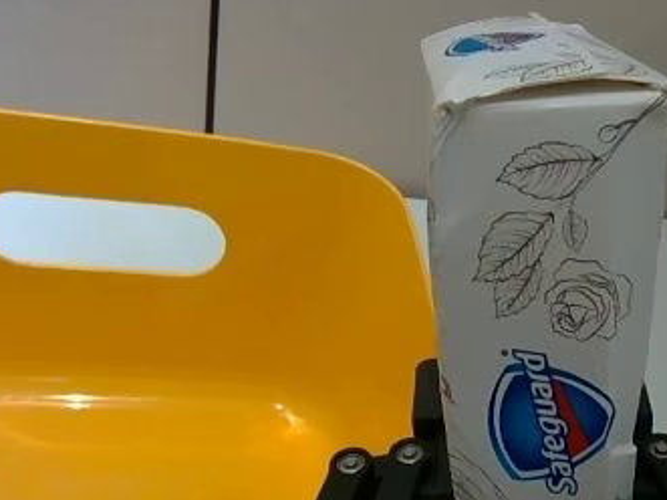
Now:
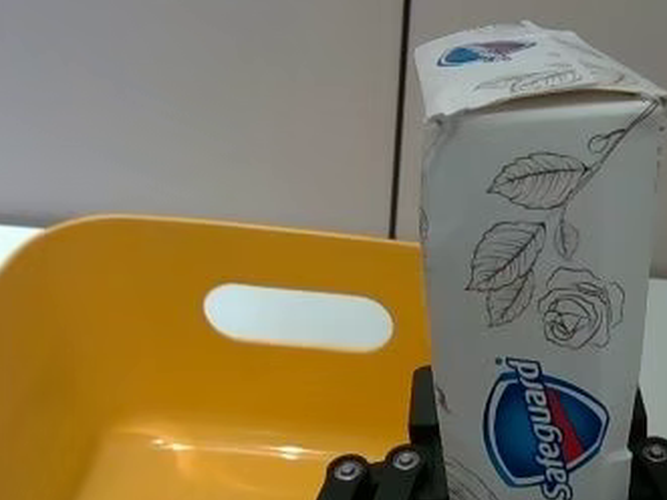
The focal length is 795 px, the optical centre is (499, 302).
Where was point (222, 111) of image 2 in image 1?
out of view
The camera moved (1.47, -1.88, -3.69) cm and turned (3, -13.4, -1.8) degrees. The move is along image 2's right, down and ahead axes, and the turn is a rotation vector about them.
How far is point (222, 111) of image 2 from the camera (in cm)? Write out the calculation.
In image 1: out of view, so can't triangulate
Depth by eye ≈ 44.8 cm
